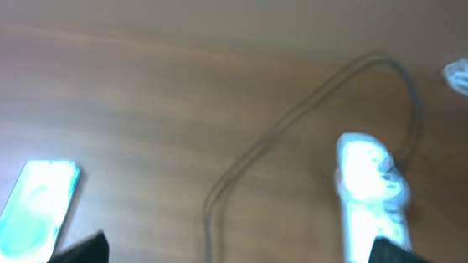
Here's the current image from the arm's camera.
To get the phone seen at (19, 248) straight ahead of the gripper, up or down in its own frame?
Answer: Down.
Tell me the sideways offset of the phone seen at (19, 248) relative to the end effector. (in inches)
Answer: 9.8 in to the left.
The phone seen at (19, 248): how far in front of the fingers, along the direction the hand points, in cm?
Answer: Approximately 15.5 cm.
